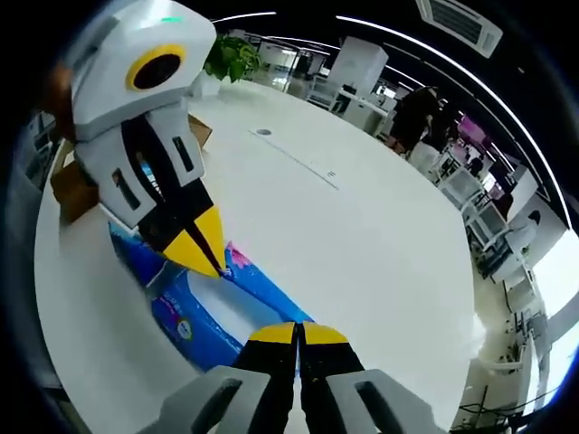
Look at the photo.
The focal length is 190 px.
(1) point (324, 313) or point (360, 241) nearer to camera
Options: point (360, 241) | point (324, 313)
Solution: point (324, 313)
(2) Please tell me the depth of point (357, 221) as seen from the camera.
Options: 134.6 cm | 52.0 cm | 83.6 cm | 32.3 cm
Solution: 32.3 cm
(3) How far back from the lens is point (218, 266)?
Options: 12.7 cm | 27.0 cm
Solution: 12.7 cm
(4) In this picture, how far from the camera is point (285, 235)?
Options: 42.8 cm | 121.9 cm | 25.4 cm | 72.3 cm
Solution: 25.4 cm
